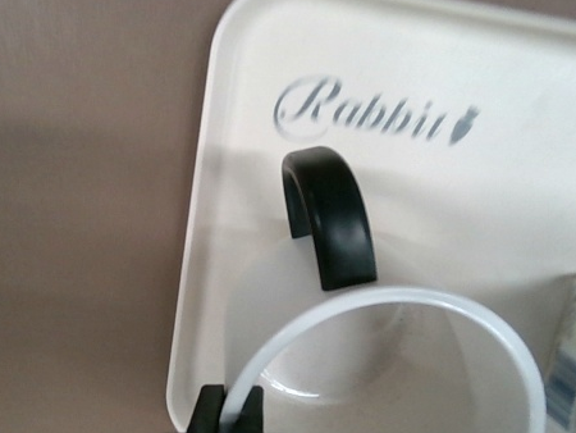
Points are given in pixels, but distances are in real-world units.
the spot at pixel (x=549, y=33) / the spot at pixel (x=46, y=377) distance: 279 mm.
depth of the spot at pixel (x=112, y=245): 226 mm.
which farther the spot at pixel (x=46, y=377) or the spot at pixel (x=352, y=219): The spot at pixel (x=46, y=377).
the spot at pixel (x=414, y=387) depth (from camera): 197 mm.
depth reading for the spot at pixel (x=549, y=33): 217 mm.
the spot at pixel (x=3, y=222) ↔ the spot at pixel (x=4, y=328) distance: 53 mm.
the spot at pixel (x=3, y=222) distance to camera: 220 mm.
